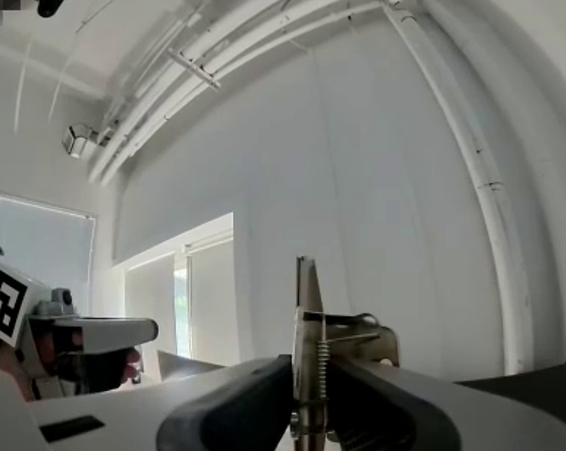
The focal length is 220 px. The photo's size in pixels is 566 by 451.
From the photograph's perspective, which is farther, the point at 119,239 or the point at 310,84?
the point at 119,239

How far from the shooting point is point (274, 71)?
1.424m

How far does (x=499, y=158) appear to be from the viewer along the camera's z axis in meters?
0.525

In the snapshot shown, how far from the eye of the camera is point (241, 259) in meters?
1.156

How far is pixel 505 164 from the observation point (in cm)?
51.7

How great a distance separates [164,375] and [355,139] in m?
1.921

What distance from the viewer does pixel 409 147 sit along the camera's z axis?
767mm

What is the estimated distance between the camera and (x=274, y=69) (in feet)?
4.694

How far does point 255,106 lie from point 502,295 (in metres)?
1.638

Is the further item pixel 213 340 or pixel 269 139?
pixel 213 340

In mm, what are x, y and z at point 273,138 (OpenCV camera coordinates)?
(-60, -499, 1234)

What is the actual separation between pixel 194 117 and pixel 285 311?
203.0 cm

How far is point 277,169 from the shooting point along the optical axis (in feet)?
3.775

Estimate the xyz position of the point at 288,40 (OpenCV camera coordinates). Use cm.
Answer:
(0.5, -129.0, 130.6)

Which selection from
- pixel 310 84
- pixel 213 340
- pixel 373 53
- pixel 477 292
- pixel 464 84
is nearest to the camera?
pixel 477 292

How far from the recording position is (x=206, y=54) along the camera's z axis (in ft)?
4.699

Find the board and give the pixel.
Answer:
(304, 311)

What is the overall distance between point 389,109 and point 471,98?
1.131ft
